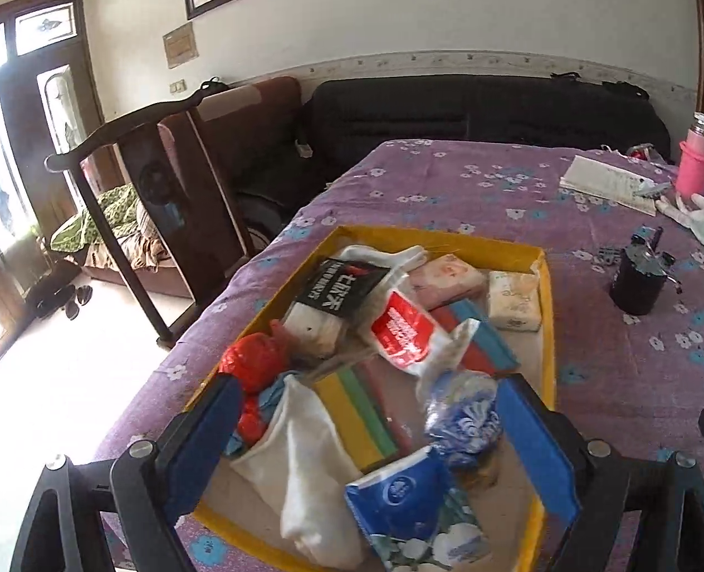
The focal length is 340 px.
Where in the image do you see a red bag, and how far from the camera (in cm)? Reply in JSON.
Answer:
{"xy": [255, 360], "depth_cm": 23.2}

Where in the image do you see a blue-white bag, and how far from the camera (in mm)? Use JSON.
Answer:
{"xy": [463, 415], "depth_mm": 192}

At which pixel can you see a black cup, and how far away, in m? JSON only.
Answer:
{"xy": [641, 277], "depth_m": 0.245}

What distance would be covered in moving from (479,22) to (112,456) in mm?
1988

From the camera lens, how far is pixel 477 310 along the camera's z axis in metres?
0.284

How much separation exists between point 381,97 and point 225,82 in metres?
1.151

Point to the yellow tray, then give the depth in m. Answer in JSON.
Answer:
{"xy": [547, 296], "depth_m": 0.261}

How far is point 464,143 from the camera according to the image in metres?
0.724

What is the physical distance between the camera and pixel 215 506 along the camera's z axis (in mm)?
187

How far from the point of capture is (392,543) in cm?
13.9

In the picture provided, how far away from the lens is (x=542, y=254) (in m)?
0.301

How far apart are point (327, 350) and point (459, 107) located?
1.516 meters

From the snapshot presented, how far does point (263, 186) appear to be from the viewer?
4.582 feet

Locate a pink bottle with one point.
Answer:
(697, 162)

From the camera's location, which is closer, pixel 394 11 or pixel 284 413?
pixel 284 413

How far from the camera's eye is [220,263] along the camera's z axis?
35.09 inches

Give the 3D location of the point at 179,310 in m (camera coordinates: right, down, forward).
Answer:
(-0.884, 0.127, 1.590)

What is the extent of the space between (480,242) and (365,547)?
11.65 inches

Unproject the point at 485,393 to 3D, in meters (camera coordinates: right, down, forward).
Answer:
(0.086, 0.070, 0.202)

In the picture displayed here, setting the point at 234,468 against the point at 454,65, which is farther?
the point at 454,65

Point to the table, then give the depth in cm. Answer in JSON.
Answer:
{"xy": [622, 368], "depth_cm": 22.4}

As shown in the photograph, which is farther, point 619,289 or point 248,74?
point 248,74

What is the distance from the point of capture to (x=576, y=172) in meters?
0.539
